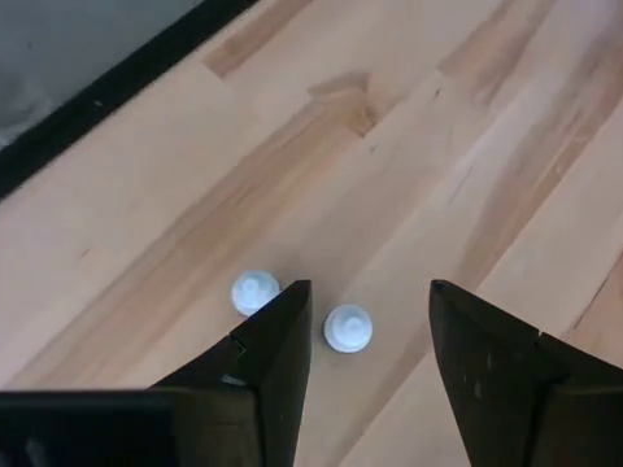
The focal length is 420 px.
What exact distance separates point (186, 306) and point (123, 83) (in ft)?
0.387

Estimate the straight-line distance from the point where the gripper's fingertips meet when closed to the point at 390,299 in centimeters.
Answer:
8.6

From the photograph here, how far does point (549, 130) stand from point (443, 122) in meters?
0.059

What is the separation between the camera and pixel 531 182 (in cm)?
21.1

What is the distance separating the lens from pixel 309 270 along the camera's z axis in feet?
0.636

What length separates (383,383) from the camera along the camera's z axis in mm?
181

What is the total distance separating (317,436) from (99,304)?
0.355 feet

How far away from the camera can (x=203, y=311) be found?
0.187 meters

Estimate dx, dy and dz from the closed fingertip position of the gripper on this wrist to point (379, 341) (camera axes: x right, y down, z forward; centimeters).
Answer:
(1.3, 3.0, 7.8)

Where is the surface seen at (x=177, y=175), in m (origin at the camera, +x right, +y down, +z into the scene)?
(-0.063, -0.027, 0.204)

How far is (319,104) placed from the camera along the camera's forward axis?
21.8 cm

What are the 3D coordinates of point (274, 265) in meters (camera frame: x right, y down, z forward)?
(-0.016, 0.014, 0.194)

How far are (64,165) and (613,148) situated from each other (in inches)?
11.02

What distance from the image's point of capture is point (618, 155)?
21.7 cm

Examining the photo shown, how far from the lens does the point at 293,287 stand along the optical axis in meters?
0.101

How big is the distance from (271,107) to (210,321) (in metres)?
0.109

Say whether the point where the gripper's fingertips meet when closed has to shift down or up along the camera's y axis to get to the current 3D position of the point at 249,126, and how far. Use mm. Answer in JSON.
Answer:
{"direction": "up", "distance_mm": 72}

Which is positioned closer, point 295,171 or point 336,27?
point 295,171

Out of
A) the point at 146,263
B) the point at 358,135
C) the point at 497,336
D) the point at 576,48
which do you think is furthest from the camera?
the point at 576,48

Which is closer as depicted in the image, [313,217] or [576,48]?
[313,217]

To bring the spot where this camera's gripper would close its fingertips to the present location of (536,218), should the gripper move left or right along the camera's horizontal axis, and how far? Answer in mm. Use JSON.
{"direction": "right", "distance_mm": 96}

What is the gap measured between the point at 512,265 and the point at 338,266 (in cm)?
8.4

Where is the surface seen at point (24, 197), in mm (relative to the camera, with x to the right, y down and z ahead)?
(-130, -16, 199)

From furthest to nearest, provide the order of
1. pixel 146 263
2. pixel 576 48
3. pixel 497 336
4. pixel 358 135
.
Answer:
pixel 576 48, pixel 358 135, pixel 146 263, pixel 497 336

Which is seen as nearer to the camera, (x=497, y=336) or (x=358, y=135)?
(x=497, y=336)

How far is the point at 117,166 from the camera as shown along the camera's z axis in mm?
205

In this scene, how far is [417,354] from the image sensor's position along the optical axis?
0.606 ft
